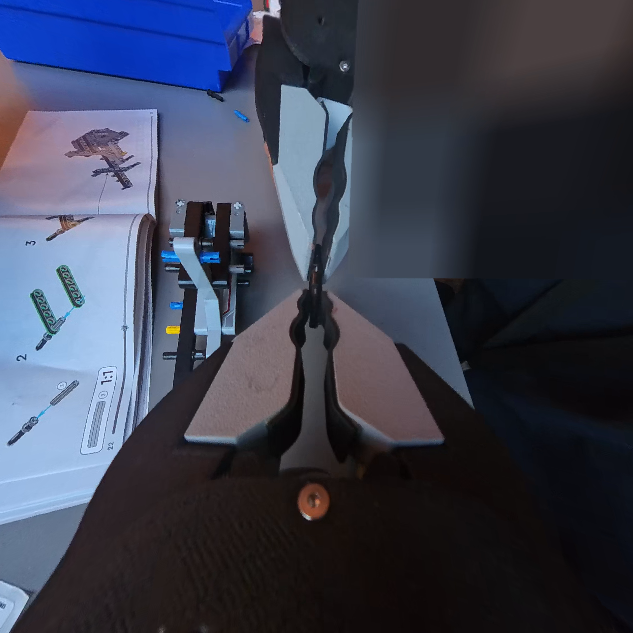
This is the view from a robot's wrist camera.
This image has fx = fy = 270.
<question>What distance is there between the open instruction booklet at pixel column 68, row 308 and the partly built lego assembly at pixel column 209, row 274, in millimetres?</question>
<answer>102</answer>
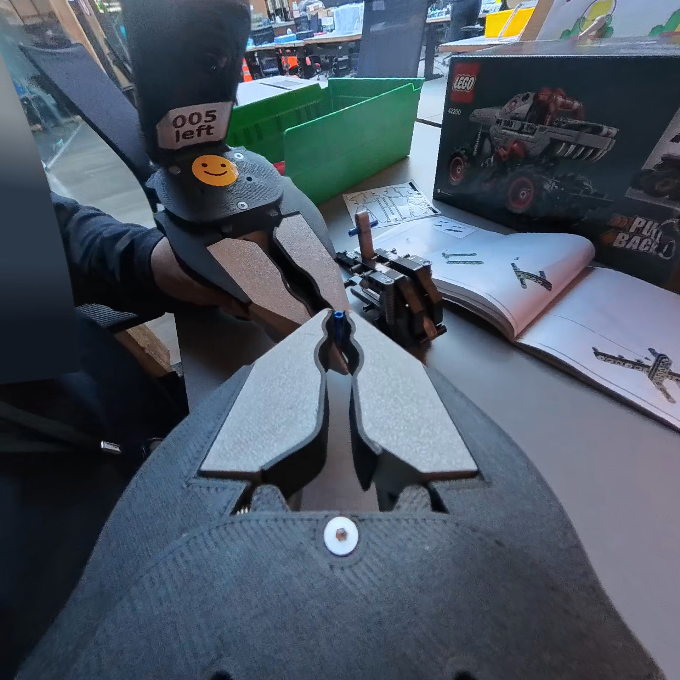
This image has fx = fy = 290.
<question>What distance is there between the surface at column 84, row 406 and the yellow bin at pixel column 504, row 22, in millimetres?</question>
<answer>2720</answer>
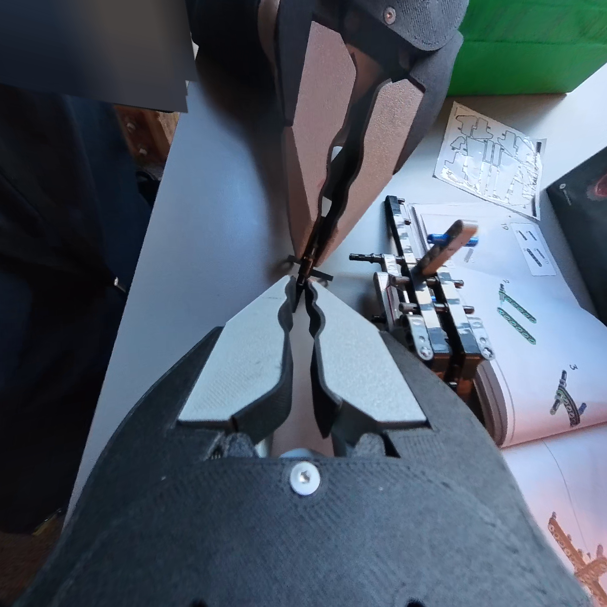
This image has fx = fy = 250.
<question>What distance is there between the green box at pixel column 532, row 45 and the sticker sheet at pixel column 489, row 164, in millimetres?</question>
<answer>109</answer>
